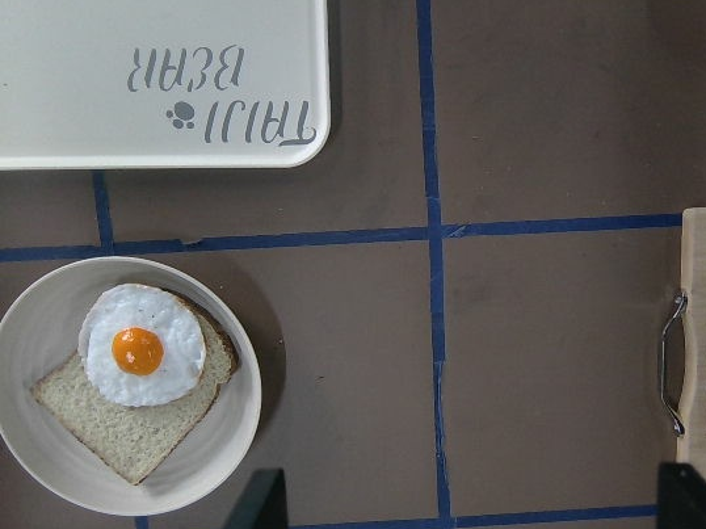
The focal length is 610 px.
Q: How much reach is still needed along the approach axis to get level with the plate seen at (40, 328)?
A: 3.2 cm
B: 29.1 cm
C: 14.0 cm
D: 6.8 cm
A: B
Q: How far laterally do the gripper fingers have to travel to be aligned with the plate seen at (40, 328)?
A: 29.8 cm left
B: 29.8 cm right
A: A
